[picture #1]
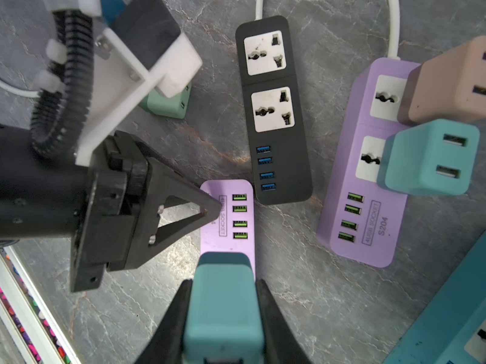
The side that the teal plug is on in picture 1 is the right.
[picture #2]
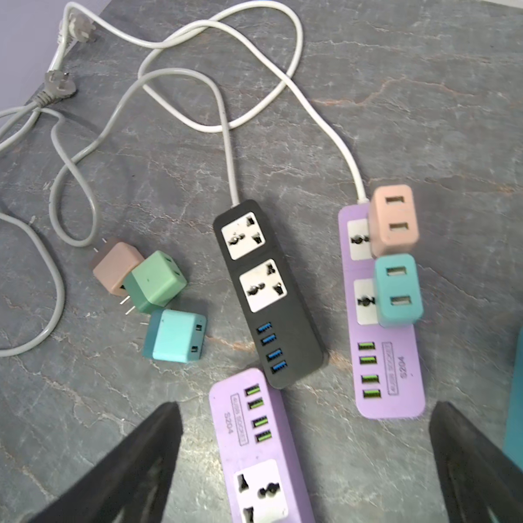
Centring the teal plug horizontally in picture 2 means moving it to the right.
